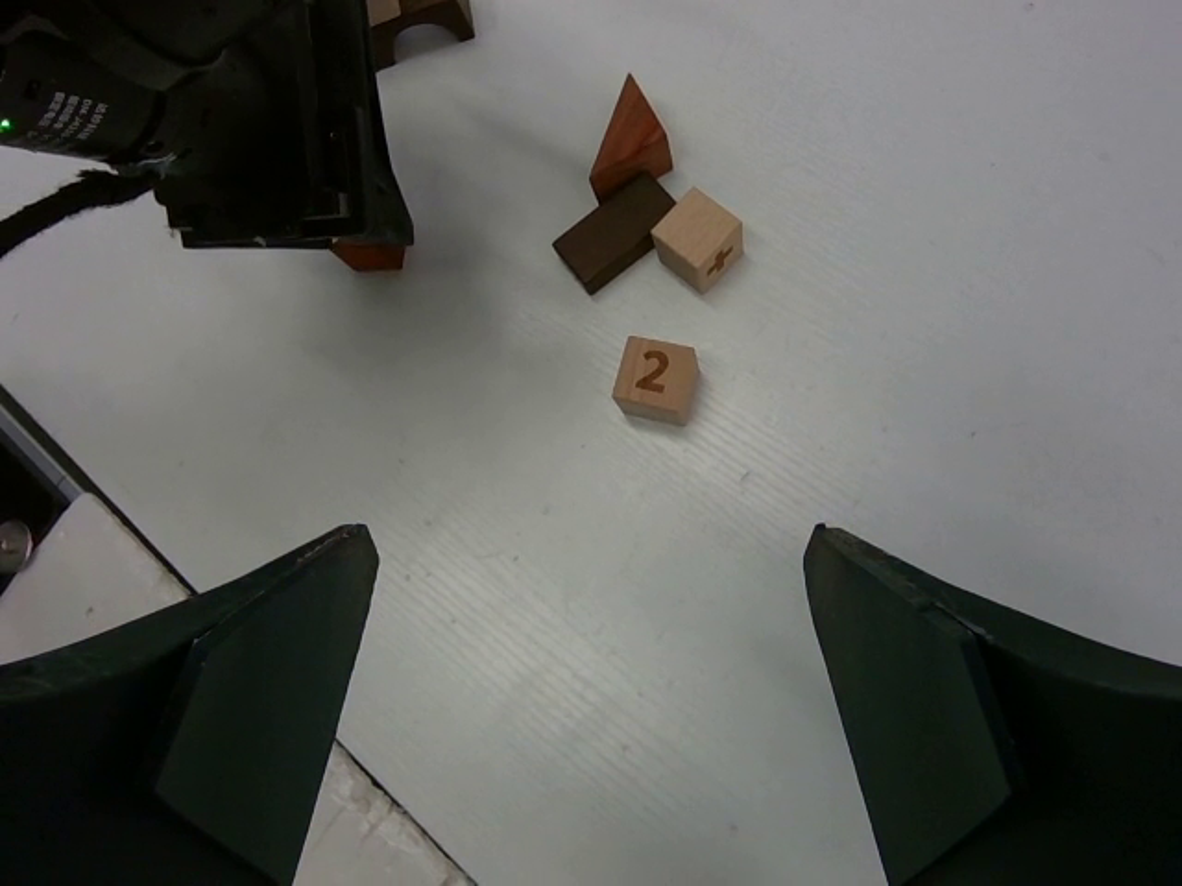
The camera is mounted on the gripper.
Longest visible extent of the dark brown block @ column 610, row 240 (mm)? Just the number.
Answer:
59
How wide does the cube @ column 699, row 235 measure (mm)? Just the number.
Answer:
38
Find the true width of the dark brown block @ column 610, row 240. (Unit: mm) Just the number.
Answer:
31
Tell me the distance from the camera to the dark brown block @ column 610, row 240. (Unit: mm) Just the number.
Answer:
350
